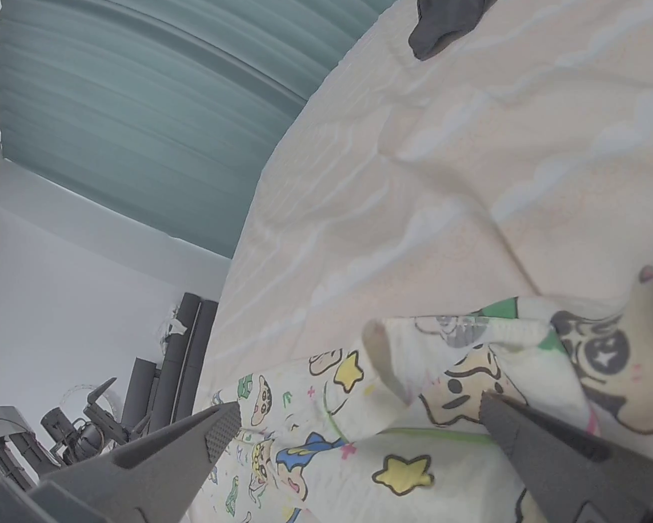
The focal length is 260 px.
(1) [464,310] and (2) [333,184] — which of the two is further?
(2) [333,184]

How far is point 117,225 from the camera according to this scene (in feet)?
6.42

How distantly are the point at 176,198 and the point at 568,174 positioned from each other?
2269mm

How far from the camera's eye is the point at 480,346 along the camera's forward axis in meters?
0.09

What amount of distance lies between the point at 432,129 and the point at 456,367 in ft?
0.52

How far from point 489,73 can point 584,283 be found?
16.0 cm

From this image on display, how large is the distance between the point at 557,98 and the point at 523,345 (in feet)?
0.42

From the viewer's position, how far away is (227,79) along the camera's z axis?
4.023 feet

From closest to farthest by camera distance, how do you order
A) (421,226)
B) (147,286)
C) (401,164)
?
(421,226) < (401,164) < (147,286)

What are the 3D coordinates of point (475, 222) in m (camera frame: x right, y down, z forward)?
(0.076, -0.021, 0.119)

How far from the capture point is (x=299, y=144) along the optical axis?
70.2 centimetres

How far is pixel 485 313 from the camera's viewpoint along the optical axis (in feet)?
0.32

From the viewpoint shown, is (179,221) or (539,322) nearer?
(539,322)

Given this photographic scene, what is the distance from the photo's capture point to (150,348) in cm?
185.8

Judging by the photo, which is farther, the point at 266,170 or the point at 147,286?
the point at 147,286

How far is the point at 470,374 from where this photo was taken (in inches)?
3.54

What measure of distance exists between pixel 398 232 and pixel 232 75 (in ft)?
5.08

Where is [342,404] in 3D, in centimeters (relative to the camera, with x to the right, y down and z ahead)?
(0.9, 9.1, 15.2)

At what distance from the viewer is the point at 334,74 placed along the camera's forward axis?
0.85m

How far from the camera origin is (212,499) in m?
0.26

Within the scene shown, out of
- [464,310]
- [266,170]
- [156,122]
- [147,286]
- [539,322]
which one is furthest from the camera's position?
[147,286]

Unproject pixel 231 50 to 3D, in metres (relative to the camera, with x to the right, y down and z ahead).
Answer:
(-0.507, -1.080, 1.093)

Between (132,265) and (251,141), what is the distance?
1442 millimetres
